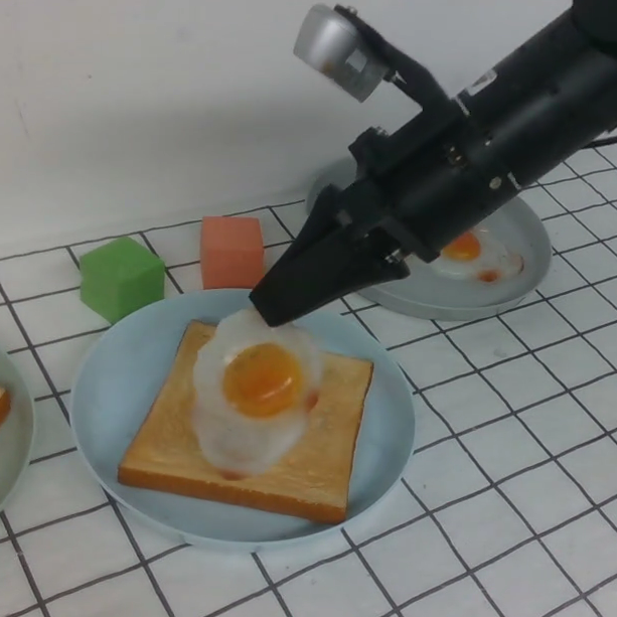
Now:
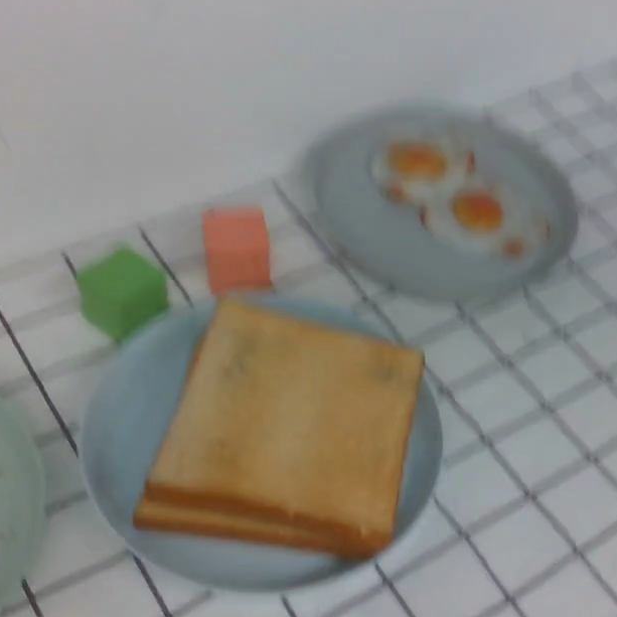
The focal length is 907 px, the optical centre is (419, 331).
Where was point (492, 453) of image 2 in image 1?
[459, 444]
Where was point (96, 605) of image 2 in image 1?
[74, 543]
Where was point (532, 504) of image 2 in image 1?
[495, 491]
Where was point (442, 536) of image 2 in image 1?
[408, 512]
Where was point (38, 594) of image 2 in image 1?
[17, 532]
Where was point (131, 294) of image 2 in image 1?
[129, 276]
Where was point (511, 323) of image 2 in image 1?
[482, 338]
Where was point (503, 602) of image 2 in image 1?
[463, 573]
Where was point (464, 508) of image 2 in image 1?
[430, 489]
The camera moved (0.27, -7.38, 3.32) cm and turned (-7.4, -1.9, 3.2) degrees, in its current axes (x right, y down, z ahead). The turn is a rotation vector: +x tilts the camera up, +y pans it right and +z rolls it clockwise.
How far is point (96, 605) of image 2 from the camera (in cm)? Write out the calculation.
In image 1: (74, 543)
Lens distortion: small
With the camera's turn undone = (74, 543) rotated by (7.4, 1.9, -3.2) degrees = (124, 438)
Parallax in y = 438 - 605 = -167 px
Pixels from centre = 438 - 331 = 107 px
Depth = (focal length × move down - pixels from centre × move ahead) / parallax = (907 × (-7.38) - 107 × 3.32) / (-167) = (-6693.66 - 355.24) / (-167) = -7048.9 / (-167) = 42.2 cm
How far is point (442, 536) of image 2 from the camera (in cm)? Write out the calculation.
In image 1: (408, 512)
Lens distortion: small
With the camera's turn undone = (408, 512) rotated by (7.4, 1.9, -3.2) degrees = (445, 392)
Parallax in y = 392 - 536 = -144 px
Pixels from centre = 392 - 331 = 61 px
Depth = (focal length × move down - pixels from centre × move ahead) / parallax = (907 × (-7.38) - 61 × 3.32) / (-144) = (-6693.66 - 202.52) / (-144) = -6896.18 / (-144) = 47.9 cm
